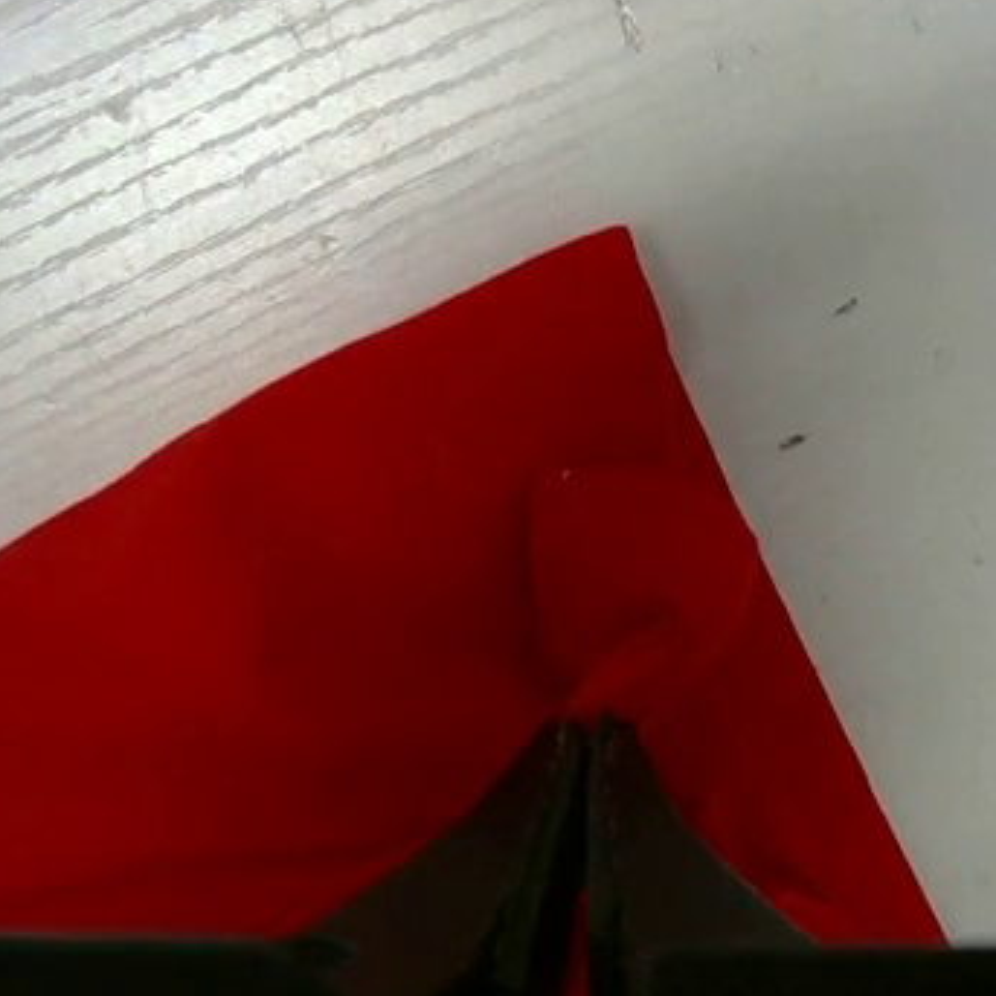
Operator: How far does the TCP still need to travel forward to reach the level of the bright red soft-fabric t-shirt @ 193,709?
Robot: 0.6 inches
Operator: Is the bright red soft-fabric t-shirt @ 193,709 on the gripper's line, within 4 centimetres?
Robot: No
